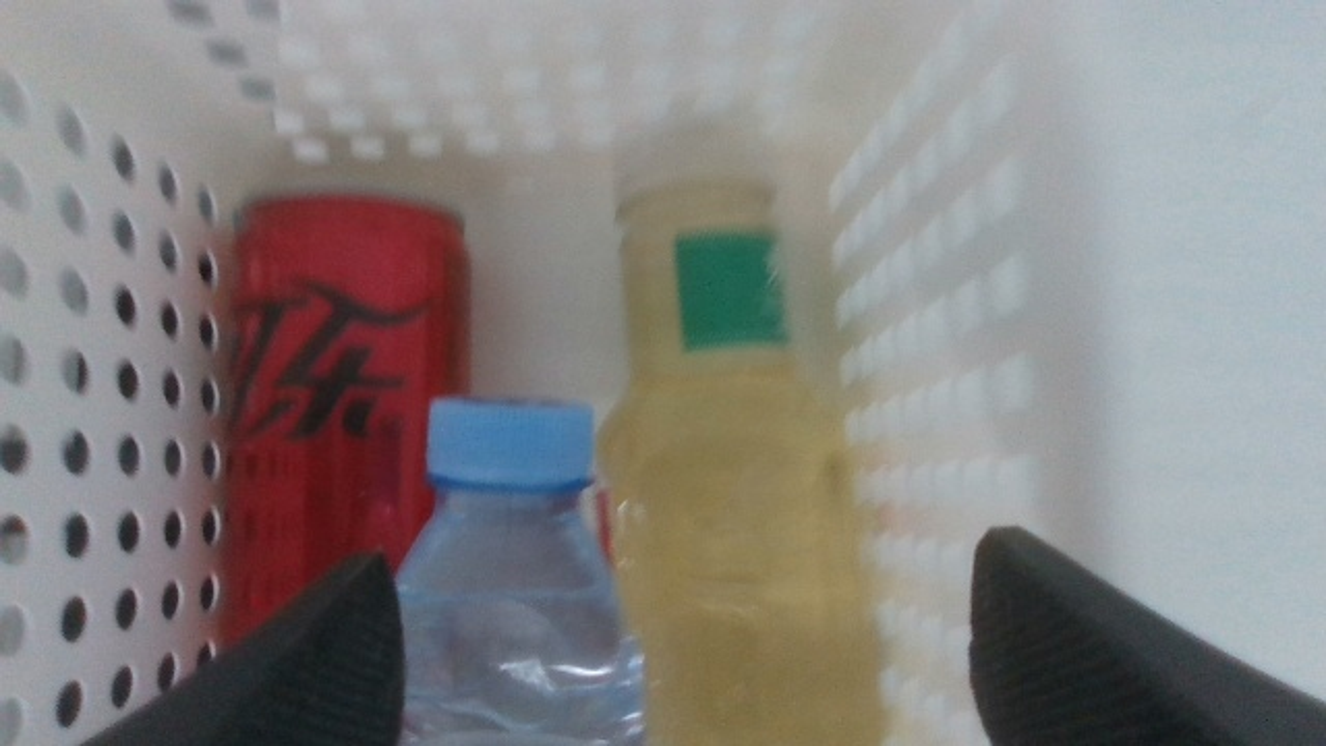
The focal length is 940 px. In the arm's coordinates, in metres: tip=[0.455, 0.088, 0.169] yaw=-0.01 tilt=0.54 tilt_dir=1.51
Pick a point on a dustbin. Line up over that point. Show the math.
Dustbin: pixel (935, 311)
Where the gripper would land: (674, 583)
Offset right in the picture ~ 0.059 m
Offset up in the picture ~ 0.058 m
Picture right, in the arm's axes = (cos(yaw), sin(yaw)) = (cos(-0.01), sin(-0.01)) = (1.000, -0.010)
Picture up, in the arm's axes = (-sin(yaw), cos(yaw)) = (0.010, 1.000)
Move = offset right * picture right + offset up * picture up = 0.059 * (1.000, -0.010) + 0.058 * (0.010, 1.000) = (0.060, 0.057) m
Goal = tip + move = (0.455, 0.088) + (0.060, 0.057) = (0.515, 0.145) m
Distance to move = sqrt(0.060**2 + 0.057**2) = 0.083 m
Lined up before the move (within 0.02 m)? 0.083 >= 0.02, so no
